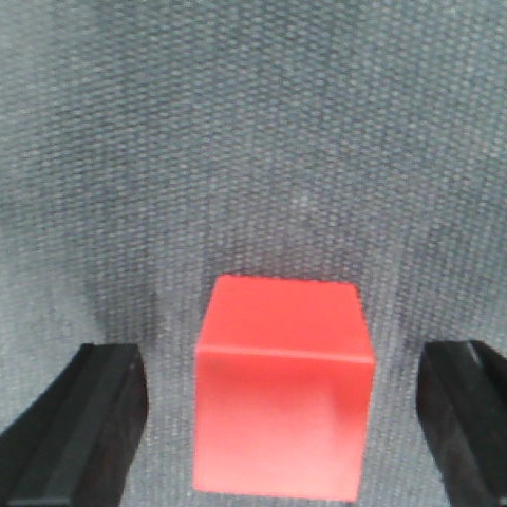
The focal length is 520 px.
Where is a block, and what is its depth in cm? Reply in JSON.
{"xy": [285, 386], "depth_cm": 9.4}
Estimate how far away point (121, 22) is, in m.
0.107
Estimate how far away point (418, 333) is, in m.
0.127
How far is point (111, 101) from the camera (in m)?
0.112
